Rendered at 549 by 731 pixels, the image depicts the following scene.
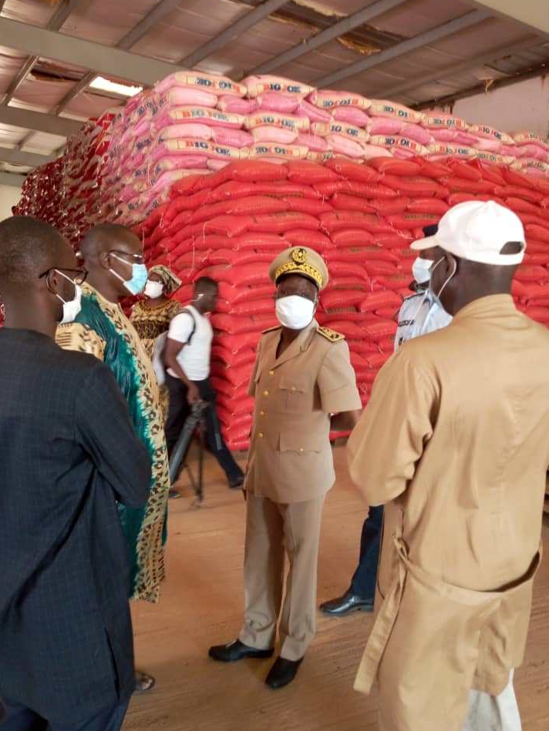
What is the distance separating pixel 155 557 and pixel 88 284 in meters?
0.88

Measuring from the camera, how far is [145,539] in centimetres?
180

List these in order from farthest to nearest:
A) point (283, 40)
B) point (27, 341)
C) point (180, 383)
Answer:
point (283, 40) > point (180, 383) > point (27, 341)

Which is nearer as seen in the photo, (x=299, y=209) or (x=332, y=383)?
(x=332, y=383)

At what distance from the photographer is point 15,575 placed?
1.04 metres

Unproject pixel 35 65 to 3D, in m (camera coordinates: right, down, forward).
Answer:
(-2.83, -3.56, 6.91)

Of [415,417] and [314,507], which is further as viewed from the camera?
[314,507]

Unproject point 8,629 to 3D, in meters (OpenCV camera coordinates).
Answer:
(-0.50, 0.49, 1.08)

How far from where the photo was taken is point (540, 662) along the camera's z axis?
7.13 feet

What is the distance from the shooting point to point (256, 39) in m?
6.07

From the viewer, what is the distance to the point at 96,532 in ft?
3.67

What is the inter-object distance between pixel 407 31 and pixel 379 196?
244 centimetres

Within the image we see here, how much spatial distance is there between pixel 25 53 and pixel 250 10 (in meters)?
2.30

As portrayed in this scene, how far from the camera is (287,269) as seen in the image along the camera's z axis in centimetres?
195

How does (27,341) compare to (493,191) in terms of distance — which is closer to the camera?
(27,341)

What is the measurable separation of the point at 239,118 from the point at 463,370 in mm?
3597

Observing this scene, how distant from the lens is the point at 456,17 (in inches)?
213

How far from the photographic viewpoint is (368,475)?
1177 millimetres

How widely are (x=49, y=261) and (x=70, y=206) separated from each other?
6.10 meters

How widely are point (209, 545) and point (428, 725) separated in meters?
1.95

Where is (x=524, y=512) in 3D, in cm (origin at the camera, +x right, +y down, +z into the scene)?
(53, 31, 124)

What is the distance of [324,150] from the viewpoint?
443 cm

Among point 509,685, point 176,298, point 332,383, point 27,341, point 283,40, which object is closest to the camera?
point 27,341
